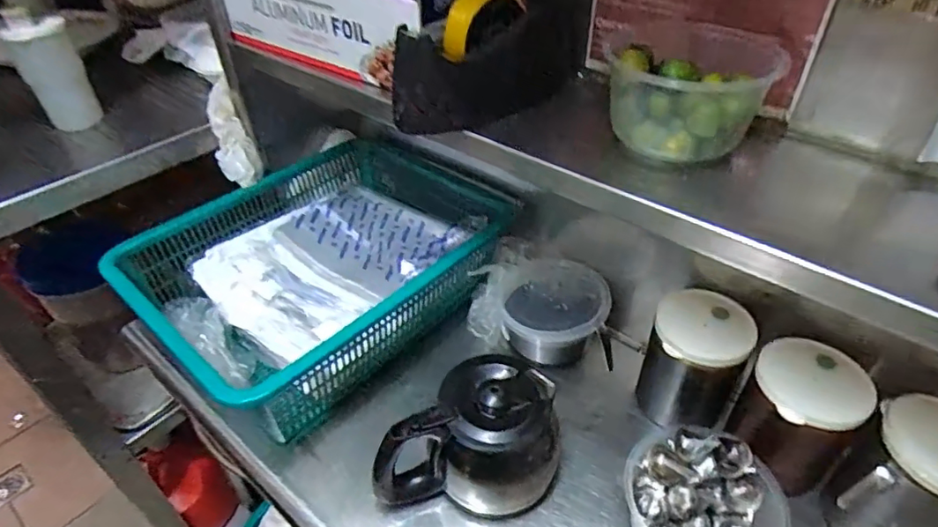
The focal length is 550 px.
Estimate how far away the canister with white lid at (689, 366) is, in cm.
62.3
